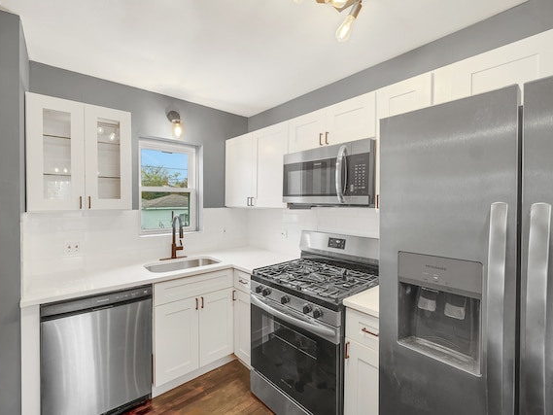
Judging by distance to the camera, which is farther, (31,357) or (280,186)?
(280,186)

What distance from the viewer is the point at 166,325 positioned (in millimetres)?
2106

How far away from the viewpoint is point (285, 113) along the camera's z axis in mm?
3074

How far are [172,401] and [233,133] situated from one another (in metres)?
2.80

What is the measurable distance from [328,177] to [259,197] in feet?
3.12

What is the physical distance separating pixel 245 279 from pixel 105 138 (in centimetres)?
170

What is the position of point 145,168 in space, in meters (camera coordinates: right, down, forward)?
(-1.40, -0.41, 2.82)

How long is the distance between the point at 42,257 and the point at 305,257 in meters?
2.22

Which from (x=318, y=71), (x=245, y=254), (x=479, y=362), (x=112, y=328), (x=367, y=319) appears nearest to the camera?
(x=479, y=362)

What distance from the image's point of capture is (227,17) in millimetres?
1648

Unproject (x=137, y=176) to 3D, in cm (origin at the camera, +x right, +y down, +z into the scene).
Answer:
(-139, -31, 265)

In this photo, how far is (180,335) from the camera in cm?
218

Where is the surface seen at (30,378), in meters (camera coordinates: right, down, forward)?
(-1.51, 1.05, 1.59)

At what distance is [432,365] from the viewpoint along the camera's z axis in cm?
106

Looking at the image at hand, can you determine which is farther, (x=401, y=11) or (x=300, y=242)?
(x=300, y=242)

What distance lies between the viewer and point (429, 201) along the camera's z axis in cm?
106

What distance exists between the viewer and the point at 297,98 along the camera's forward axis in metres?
2.93

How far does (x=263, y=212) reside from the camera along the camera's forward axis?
10.8 feet

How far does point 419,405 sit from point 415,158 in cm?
98

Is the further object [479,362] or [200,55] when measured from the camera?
[200,55]

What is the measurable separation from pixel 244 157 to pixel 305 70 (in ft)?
3.56

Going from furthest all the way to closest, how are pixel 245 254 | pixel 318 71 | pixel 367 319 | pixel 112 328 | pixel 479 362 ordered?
pixel 245 254, pixel 318 71, pixel 112 328, pixel 367 319, pixel 479 362

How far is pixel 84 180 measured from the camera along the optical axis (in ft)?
6.73
